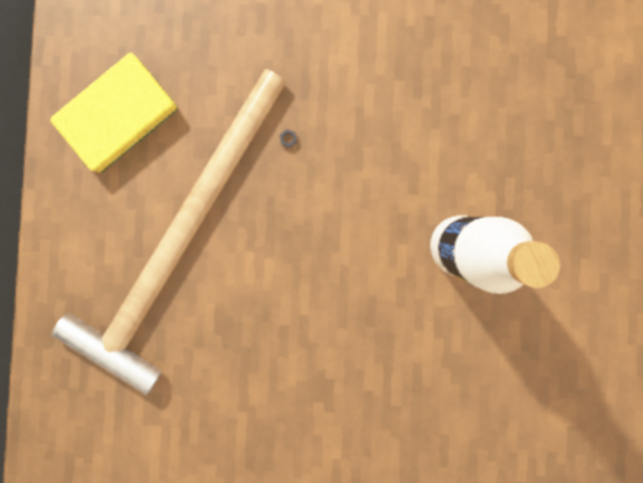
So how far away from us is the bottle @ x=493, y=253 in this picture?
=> Close to 508mm.
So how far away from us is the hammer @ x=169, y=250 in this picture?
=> Close to 660mm.
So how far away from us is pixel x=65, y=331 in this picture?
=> Close to 662mm.
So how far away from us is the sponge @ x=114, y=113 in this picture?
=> Close to 648mm.
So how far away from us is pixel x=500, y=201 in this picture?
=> Close to 688mm.
